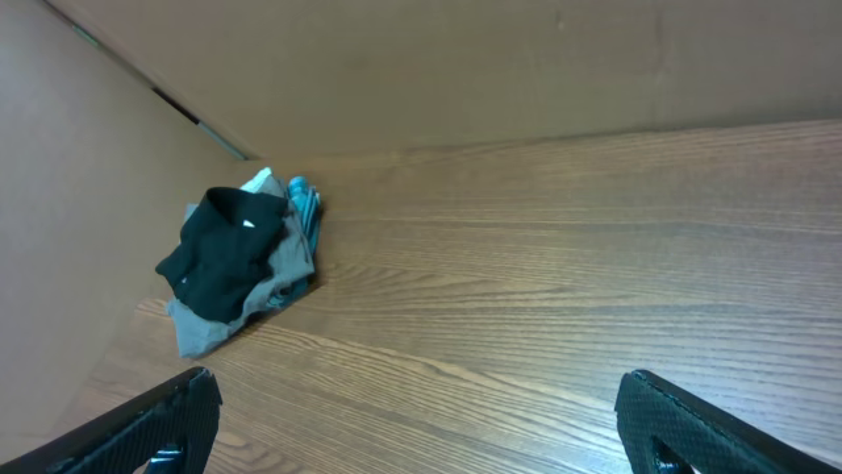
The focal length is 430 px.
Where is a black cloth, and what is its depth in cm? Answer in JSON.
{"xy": [215, 267], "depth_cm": 65.5}
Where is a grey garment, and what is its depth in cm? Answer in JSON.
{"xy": [200, 333], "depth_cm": 68.0}
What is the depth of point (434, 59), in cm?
58.8
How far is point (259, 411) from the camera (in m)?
0.601
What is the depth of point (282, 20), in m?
0.595
